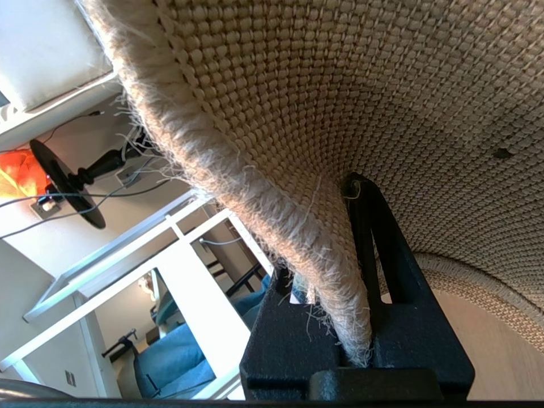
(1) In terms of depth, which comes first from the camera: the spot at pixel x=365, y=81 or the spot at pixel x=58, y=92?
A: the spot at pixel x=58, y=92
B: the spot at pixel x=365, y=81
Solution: B: the spot at pixel x=365, y=81
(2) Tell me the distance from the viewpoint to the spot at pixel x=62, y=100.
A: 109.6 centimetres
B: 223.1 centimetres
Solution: A: 109.6 centimetres
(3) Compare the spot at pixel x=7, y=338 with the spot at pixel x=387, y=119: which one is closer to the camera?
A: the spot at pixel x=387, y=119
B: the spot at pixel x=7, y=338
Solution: A: the spot at pixel x=387, y=119
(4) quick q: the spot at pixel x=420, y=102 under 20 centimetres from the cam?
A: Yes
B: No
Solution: A: Yes
